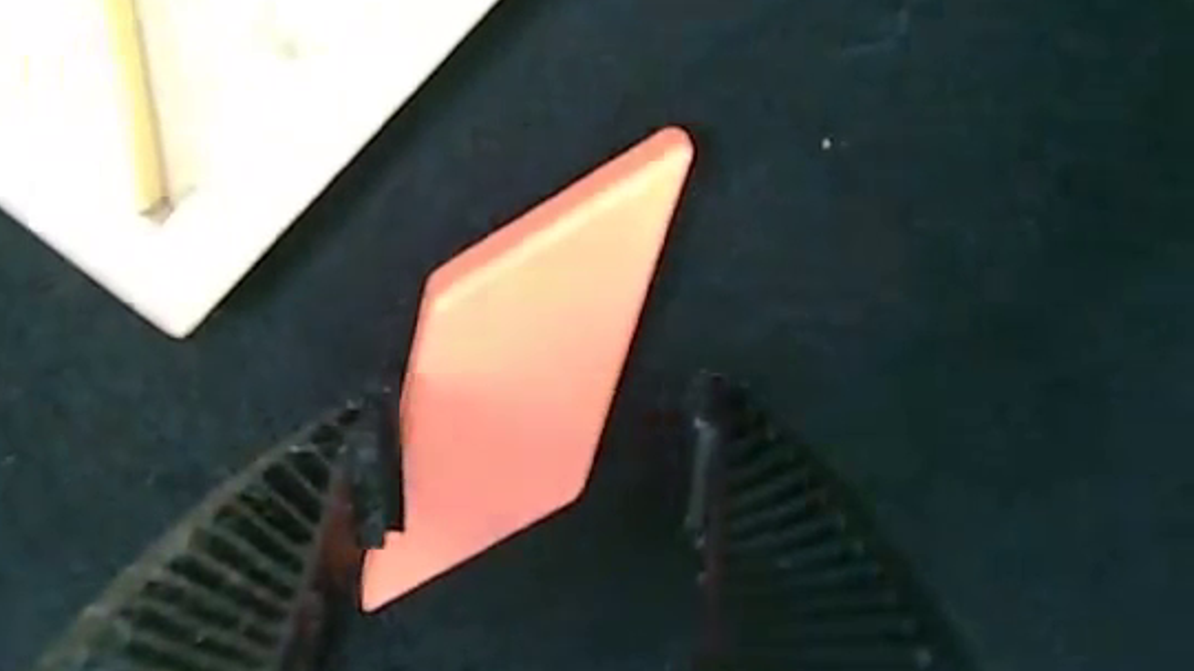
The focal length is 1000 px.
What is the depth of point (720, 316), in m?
0.13
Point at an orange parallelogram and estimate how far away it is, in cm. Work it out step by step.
Position in the image: (532, 352)
Edge pixels: (414, 333), (613, 399)
Size in pixels = √((613 - 414)² + (399 - 333)²) = 210 px
Actual size ≈ 2.7 cm
Distance = focal length · actual size / size in pixels = 1000 · 2.7 / 210 = 12.9 cm
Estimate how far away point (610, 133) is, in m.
0.12
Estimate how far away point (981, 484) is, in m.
0.14
